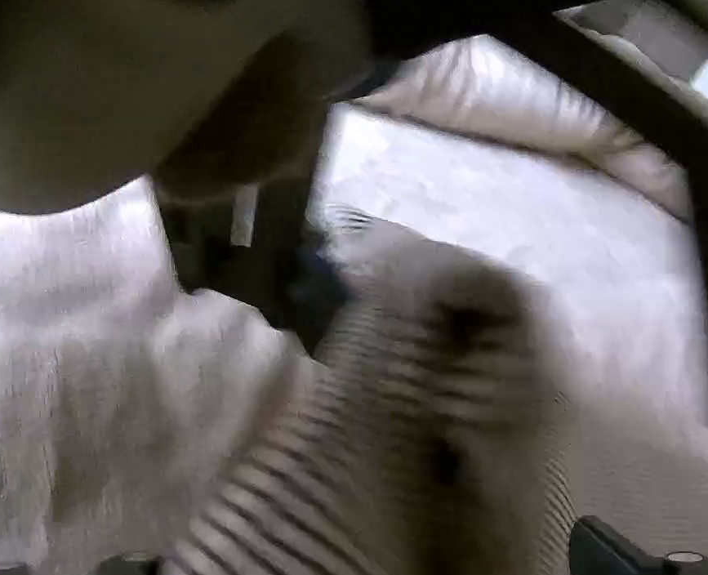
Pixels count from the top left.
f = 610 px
The point at (295, 216) — depth?
A) 18.7 inches
B) 10.4 inches
C) 5.7 inches
C
From the point at (623, 306), how far is the point at (598, 180)?
A) 38.7 inches
B) 66.3 inches
C) 22.6 inches
D) 13.2 inches
D
Estimate depth: the point at (623, 306).
A) 18.1 inches
B) 27.8 inches
C) 42.6 inches
D) 65.2 inches
A
Give me the range from the camera to the point at (113, 510).
A) 4.0 inches
B) 6.7 inches
C) 11.2 inches
D) 18.6 inches
B
